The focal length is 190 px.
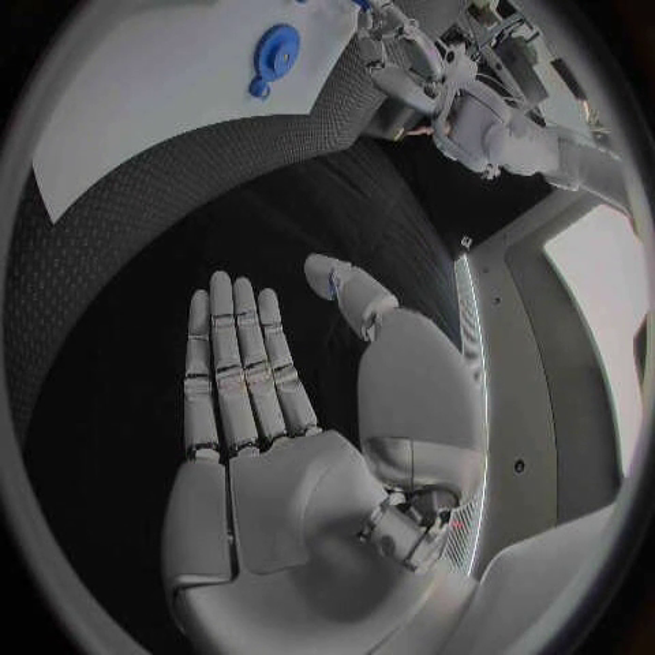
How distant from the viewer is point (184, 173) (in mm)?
164

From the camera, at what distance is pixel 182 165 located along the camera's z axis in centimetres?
15.1

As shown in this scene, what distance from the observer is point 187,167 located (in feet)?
0.53
